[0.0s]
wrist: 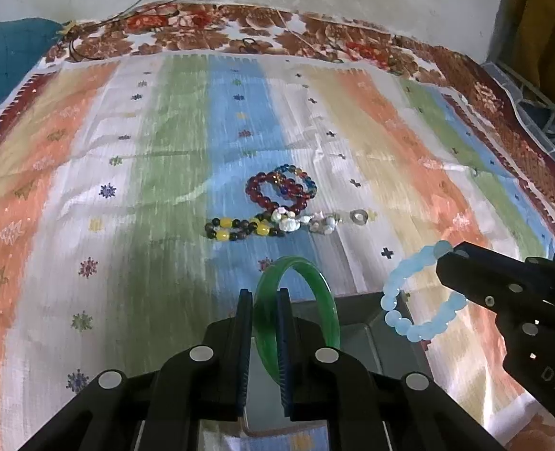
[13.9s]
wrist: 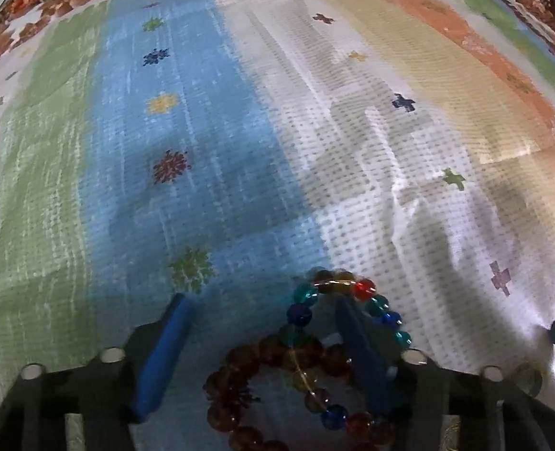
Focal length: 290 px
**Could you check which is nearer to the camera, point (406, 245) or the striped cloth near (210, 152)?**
Point (406, 245).

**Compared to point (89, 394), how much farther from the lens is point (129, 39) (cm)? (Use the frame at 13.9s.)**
15.2 centimetres.

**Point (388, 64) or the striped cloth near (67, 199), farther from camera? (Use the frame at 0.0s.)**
Point (388, 64).

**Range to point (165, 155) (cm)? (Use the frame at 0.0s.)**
38.2 centimetres.

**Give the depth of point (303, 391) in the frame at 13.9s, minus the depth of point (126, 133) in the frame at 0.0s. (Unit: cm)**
-30.2 centimetres.

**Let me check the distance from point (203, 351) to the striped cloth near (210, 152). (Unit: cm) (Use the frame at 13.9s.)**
9.9 centimetres.

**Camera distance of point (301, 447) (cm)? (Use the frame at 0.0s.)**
18.9 centimetres.

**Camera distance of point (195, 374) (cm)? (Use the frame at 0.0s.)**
6.9 centimetres.

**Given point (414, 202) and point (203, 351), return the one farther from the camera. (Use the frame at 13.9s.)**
Point (414, 202).

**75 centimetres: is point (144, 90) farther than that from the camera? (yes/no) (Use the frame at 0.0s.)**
No.

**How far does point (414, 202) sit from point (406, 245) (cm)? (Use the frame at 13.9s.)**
2.3 centimetres.

